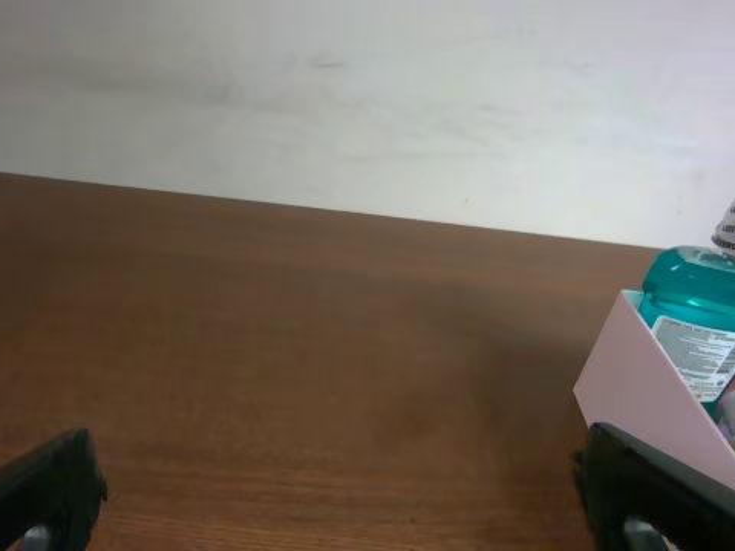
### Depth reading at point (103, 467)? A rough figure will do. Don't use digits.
Twenty-seven centimetres

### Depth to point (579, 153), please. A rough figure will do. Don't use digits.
Fifty-nine centimetres

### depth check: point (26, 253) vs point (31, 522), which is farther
Point (26, 253)

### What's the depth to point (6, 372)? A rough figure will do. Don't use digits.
Thirty-two centimetres

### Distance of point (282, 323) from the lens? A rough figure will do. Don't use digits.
Forty-one centimetres

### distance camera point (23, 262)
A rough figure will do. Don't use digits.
Forty-three centimetres

